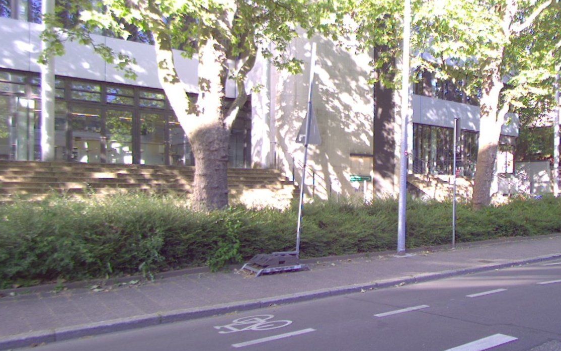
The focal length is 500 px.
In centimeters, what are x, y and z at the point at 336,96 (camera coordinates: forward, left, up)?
(2053, -232, 313)

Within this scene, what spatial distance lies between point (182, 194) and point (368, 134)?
12.5m

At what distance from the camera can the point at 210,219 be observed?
9.02 meters

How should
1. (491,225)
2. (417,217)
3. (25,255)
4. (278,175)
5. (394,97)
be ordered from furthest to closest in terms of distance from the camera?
(394,97) → (278,175) → (491,225) → (417,217) → (25,255)

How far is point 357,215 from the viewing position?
38.9 ft

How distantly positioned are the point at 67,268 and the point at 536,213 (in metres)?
13.7

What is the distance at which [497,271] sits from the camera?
934 cm

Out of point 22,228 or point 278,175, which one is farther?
point 278,175

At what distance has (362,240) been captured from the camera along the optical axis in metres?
10.9

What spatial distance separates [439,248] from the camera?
11.8 metres

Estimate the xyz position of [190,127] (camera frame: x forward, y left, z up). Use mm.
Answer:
(9698, 1639, 862)

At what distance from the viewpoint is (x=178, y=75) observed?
10159 millimetres

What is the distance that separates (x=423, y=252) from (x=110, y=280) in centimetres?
666

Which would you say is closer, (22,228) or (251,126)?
(22,228)

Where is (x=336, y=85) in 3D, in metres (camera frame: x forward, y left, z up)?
(20.52, -2.32, 3.56)

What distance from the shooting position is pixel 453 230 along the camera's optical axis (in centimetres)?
1243

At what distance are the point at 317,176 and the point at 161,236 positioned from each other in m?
12.5

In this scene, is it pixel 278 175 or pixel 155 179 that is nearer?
pixel 155 179

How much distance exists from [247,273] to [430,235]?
5.43 m

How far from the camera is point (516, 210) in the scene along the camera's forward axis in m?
15.8

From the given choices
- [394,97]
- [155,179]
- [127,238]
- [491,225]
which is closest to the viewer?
[127,238]

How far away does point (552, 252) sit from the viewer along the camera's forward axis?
11.6 m

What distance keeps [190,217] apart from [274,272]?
1.70m
